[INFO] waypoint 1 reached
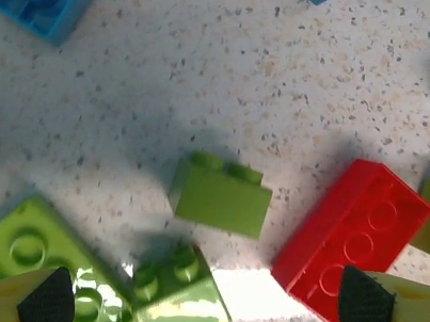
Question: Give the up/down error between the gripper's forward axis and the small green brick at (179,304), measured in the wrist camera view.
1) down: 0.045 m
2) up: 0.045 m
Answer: 1

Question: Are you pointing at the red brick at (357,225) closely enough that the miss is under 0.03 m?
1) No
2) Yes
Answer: 1

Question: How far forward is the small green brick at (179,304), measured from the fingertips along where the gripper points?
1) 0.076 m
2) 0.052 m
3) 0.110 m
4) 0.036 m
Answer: 4

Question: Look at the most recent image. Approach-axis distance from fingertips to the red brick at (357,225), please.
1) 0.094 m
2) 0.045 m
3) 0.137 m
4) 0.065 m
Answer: 4

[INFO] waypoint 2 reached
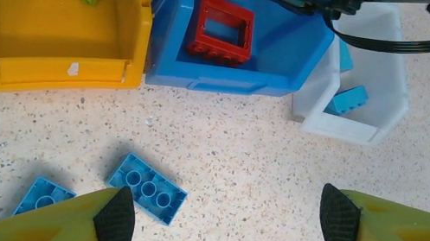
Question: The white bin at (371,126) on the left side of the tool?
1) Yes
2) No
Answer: 2

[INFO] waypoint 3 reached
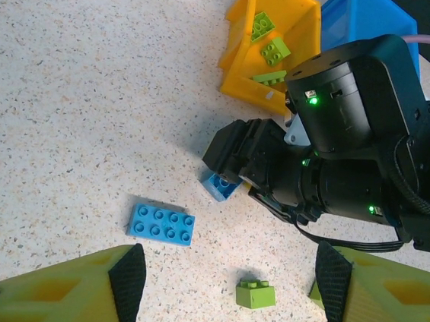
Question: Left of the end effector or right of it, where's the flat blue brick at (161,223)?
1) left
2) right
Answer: 1

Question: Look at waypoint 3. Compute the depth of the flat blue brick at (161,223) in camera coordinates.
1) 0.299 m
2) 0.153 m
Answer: 1

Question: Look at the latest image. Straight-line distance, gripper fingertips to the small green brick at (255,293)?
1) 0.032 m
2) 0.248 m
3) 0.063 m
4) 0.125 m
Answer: 2

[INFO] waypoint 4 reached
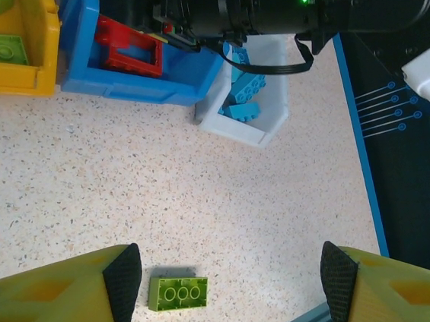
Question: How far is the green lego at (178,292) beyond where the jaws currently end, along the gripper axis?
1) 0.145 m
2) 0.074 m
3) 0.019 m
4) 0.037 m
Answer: 1

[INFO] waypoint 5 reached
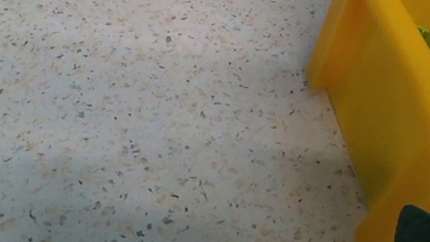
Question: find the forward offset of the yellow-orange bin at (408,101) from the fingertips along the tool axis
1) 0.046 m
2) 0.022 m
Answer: 1

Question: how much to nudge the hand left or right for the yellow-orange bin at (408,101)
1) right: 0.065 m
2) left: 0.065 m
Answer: 1

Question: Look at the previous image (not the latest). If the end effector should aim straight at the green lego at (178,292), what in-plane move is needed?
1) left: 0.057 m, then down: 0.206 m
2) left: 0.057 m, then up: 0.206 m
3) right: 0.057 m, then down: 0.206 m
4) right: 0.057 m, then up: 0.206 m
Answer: 1

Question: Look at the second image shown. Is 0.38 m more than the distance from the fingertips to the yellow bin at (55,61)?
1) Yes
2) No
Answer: 1

